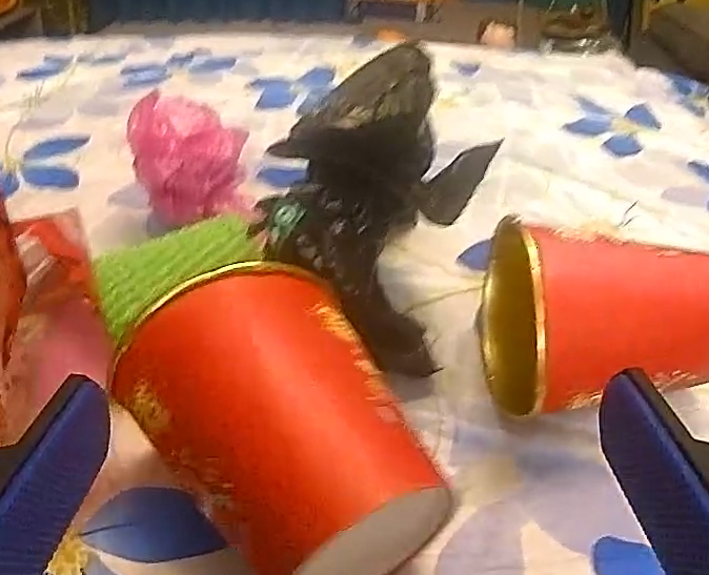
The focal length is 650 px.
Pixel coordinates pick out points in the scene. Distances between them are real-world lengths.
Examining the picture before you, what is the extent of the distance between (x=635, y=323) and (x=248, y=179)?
0.779ft

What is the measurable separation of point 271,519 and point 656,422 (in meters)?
0.087

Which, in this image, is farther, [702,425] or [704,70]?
[704,70]

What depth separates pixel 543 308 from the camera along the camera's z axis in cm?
19.4

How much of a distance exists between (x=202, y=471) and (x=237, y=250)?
101 mm

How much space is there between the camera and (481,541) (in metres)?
0.185

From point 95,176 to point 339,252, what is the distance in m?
0.207

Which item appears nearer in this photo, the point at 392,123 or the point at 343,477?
the point at 343,477

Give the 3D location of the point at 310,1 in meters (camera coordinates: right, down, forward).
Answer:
(-0.225, -1.466, 3.116)

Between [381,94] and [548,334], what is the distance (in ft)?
0.362

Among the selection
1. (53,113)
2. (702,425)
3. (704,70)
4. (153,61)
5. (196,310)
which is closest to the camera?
(196,310)

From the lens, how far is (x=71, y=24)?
226.6 cm

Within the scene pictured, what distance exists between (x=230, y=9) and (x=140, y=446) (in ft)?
11.043

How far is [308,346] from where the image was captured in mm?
173

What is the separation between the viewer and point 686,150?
0.424m

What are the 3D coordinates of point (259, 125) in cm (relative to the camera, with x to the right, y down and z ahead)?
(-6.5, -10.9, 43.0)

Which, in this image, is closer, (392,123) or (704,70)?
(392,123)

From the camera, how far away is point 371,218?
0.821ft

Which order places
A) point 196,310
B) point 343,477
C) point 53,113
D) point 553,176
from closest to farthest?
point 343,477 → point 196,310 → point 553,176 → point 53,113

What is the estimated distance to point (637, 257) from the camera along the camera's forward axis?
0.210 metres

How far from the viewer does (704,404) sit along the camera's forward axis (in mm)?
227

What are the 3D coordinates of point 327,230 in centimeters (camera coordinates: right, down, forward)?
(-1.0, -2.0, 23.4)

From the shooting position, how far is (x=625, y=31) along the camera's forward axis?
280.3cm
